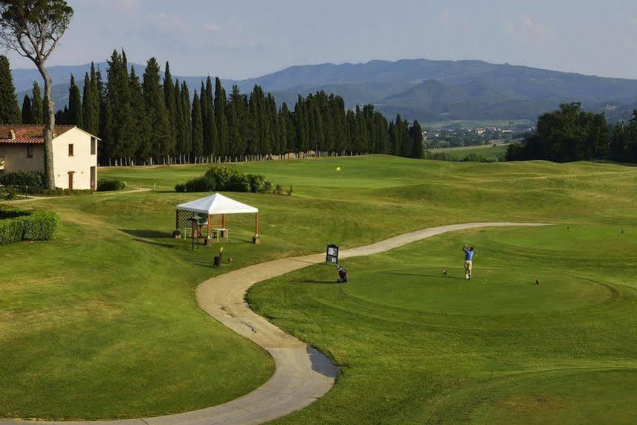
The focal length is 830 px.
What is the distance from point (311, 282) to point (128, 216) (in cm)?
1966

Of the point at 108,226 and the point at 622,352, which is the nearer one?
the point at 622,352

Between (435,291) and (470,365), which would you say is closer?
(470,365)

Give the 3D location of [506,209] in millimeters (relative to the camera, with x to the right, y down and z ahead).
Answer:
(16027, -520, 75559)

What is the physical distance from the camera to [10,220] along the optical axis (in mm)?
41810

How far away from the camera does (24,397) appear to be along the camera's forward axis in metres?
23.2

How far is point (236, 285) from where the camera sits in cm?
4133

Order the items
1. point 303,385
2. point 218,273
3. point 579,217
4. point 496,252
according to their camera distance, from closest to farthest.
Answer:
point 303,385 → point 218,273 → point 496,252 → point 579,217

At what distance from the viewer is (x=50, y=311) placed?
3156 cm

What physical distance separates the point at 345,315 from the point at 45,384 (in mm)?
13799

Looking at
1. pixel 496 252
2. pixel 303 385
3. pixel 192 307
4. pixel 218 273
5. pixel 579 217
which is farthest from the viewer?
pixel 579 217

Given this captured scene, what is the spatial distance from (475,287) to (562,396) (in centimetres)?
1595

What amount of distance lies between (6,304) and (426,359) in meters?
15.9

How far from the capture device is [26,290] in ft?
111

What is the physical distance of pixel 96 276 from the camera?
37970mm

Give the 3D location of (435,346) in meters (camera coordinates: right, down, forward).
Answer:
(3.91, 4.57, 30.44)

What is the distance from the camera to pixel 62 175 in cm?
7031

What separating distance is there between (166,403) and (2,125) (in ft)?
196

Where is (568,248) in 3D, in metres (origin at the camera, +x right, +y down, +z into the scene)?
(14.74, 1.97, 53.00)

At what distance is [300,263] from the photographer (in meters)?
47.0

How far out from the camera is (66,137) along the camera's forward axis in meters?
70.6

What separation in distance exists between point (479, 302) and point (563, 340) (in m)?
5.03

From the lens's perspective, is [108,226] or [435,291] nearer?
[435,291]
